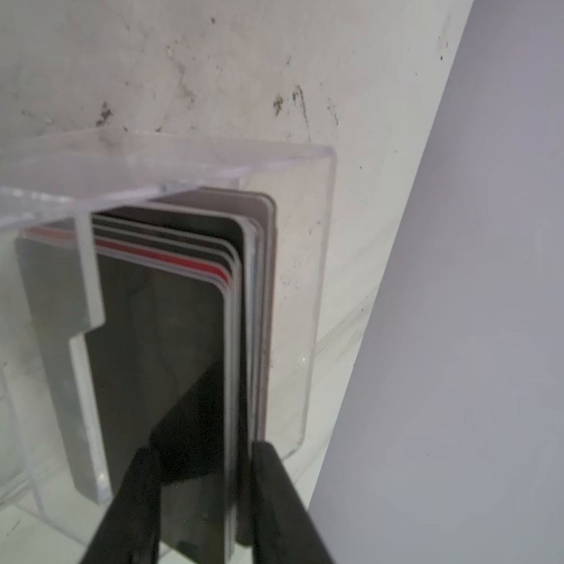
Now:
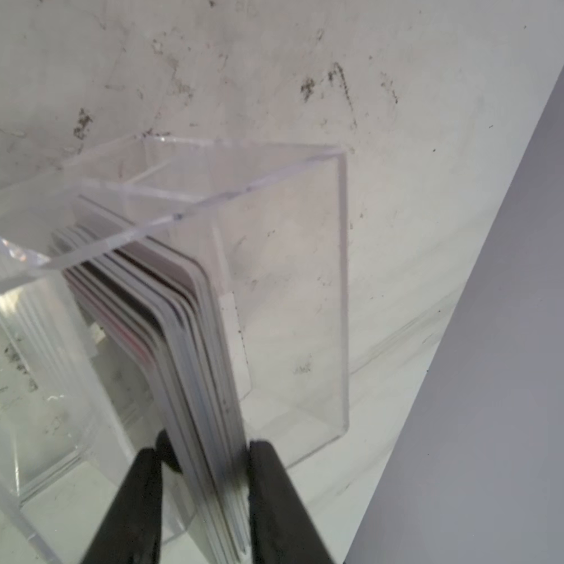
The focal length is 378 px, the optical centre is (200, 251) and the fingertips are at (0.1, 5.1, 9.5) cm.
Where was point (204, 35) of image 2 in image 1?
[206, 47]
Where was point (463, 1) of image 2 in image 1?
[379, 46]
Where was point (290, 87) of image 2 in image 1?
[266, 101]
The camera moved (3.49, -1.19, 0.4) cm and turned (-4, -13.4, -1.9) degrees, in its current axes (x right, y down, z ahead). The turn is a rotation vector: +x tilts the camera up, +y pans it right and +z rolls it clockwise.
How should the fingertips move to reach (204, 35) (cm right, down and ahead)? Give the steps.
In image 1: (206, 47)
Lens distortion: small
Corrected for the turn = (206, 47) rotated by (4, 13.4, 1.9) degrees = (307, 5)
Shift in x = 307 - 204 = 103 px
Pixels from centre = 307 - 200 = 107 px
Depth = (focal length * move right - pixels from centre * move ahead) / shift = (378 * 3.49 - 107 * 0.4) / 103 = (1319.22 - 42.8) / 103 = 1276.42 / 103 = 12.4 cm
Right of the camera ~ 0.1 cm
Down from the camera ~ -6.6 cm
Offset = (right, down, depth) - fingertips = (0.1, -6.6, 12.4) - (0.1, 5.1, 9.5) = (0.0, -11.7, 2.9) cm
Between the fingers? no
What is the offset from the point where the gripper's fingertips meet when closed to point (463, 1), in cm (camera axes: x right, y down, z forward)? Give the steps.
In image 1: (379, 46)
Lens distortion: small
Corrected for the turn = (379, 46) rotated by (4, 13.4, 1.9) degrees = (525, -19)
Shift in x = 525 - 463 = 62 px
Pixels from centre = 525 - 200 = 325 px
Depth = (focal length * move right - pixels from centre * move ahead) / shift = (378 * 3.49 - 325 * 0.4) / 62 = (1319.22 - 130) / 62 = 1189.22 / 62 = 19.2 cm
Right of the camera ~ 13.4 cm
Down from the camera ~ -11.9 cm
Offset = (right, down, depth) - fingertips = (13.4, -11.9, 19.2) - (0.1, 5.1, 9.5) = (13.3, -17.0, 9.7) cm
Between the fingers? no
